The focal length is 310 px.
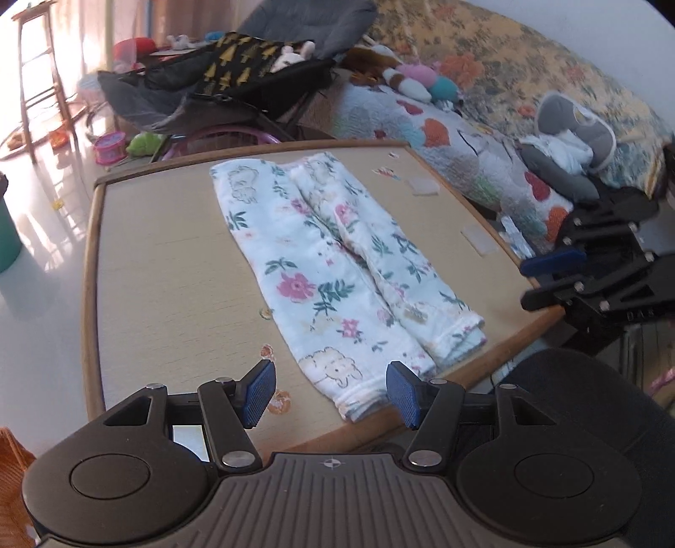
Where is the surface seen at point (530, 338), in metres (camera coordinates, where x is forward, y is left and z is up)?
(0.298, -0.215, -0.051)

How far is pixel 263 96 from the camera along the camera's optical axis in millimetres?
644

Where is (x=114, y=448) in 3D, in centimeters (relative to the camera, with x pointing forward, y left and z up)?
(5.1, 5.0, -3.5)

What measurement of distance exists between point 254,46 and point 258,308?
106.1 cm

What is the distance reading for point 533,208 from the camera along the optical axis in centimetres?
74.8

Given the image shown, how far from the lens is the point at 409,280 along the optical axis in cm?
27.3

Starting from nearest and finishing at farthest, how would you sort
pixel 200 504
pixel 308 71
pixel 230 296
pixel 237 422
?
pixel 200 504 < pixel 237 422 < pixel 230 296 < pixel 308 71

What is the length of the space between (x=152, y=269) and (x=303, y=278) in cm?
14.8

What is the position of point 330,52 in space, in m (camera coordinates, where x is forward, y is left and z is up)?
(0.795, 0.019, 0.776)

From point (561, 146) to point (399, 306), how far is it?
1072 millimetres

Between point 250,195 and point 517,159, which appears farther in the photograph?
point 517,159

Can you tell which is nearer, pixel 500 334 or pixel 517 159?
pixel 500 334

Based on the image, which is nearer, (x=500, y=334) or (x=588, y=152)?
(x=500, y=334)

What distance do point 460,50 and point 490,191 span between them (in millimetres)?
836

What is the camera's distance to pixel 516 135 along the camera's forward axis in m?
1.008

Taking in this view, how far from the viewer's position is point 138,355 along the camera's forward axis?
209 millimetres

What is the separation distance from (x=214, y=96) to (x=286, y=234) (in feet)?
1.565

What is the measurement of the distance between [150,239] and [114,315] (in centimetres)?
9.7

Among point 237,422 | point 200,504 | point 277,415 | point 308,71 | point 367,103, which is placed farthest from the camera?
point 367,103

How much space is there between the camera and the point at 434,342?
241 mm

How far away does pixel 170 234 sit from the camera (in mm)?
293

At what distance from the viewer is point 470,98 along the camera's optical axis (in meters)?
1.078

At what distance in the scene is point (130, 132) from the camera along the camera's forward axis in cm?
115.5
